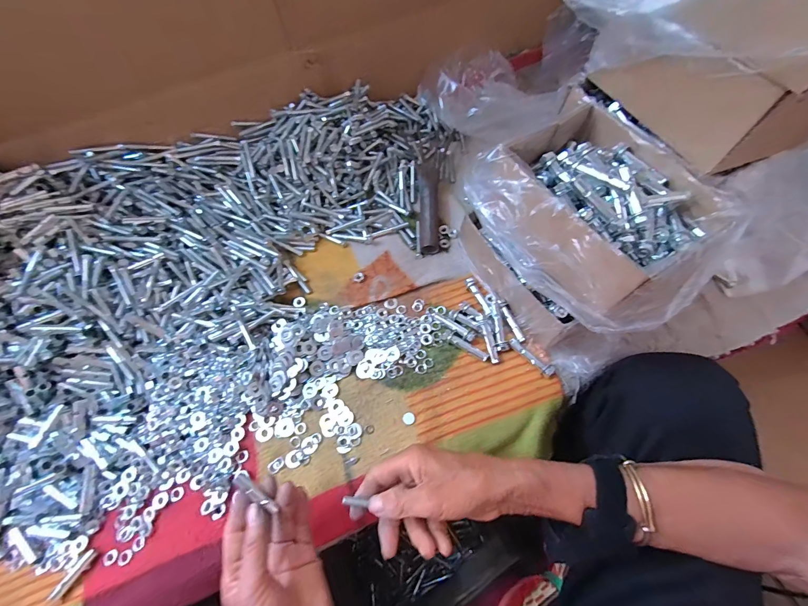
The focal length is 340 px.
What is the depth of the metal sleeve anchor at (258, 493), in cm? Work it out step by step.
Opposite edges: (235, 474), (275, 513)
Physical span ≈ 4.7 cm
Span in pixels = sqrt((275 - 235)^2 + (513 - 474)^2) = 56 px
Distance from the camera = focal length * physical span / span in pixels = 340 * 4.7 / 56 = 28.5 cm
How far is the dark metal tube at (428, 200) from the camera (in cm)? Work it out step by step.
Opposite edges: (428, 158), (429, 254)
Physical span ≈ 13.3 cm
Span in pixels = sqrt((429 - 428)^2 + (254 - 158)^2) = 96 px
Distance from the camera = focal length * physical span / span in pixels = 340 * 13.3 / 96 = 47.1 cm
